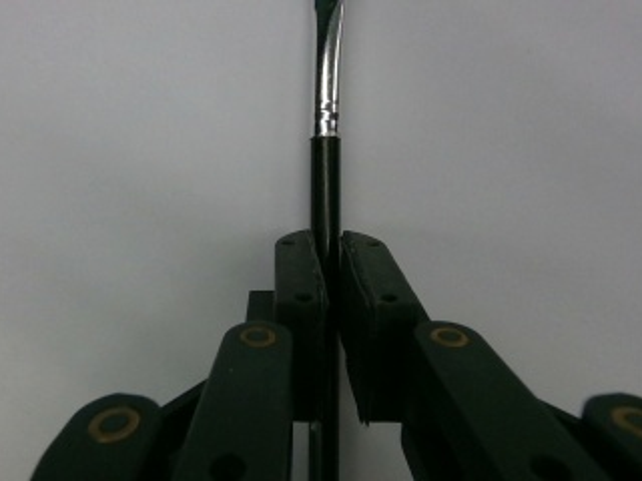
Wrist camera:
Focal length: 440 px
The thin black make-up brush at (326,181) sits 10.8cm from the camera.
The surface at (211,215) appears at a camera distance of 11.2cm.
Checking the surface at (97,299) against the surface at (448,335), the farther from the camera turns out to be the surface at (97,299).
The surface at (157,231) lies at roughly 11.1cm from the camera.
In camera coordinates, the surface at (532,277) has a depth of 11.8cm.
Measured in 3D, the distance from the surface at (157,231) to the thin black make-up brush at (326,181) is 4.5cm.
